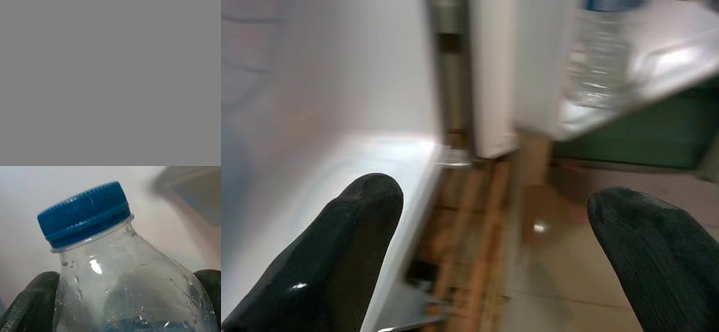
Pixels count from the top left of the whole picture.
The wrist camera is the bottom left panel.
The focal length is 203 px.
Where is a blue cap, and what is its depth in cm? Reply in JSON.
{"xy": [84, 209], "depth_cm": 6.1}
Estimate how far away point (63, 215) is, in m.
0.062
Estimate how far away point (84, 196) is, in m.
0.061
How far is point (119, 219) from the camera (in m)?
0.067
